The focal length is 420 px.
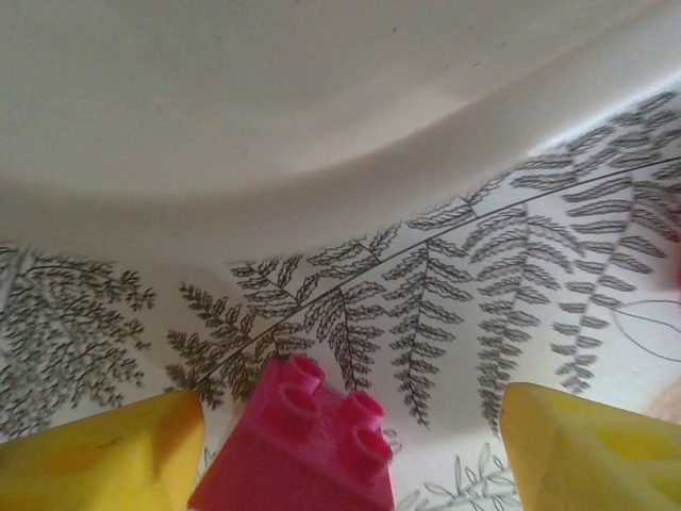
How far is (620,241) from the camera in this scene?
97 millimetres

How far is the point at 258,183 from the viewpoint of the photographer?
96 millimetres

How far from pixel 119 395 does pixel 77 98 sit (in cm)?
7.1

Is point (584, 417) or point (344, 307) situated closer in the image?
point (584, 417)

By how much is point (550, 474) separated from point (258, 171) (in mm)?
84

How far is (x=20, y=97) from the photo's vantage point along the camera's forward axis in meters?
0.093

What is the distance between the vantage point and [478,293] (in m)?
0.099

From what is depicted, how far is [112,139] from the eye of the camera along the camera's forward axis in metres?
0.095

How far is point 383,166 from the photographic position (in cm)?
9.5

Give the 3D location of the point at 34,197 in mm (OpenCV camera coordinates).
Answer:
(-73, -14, 96)

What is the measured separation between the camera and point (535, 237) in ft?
0.319

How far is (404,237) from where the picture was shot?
0.097 meters

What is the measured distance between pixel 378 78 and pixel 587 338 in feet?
0.259

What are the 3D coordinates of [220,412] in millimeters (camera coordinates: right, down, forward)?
(-31, 39, 102)

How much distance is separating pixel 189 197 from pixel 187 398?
1.76 inches

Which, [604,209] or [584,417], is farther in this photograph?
[604,209]
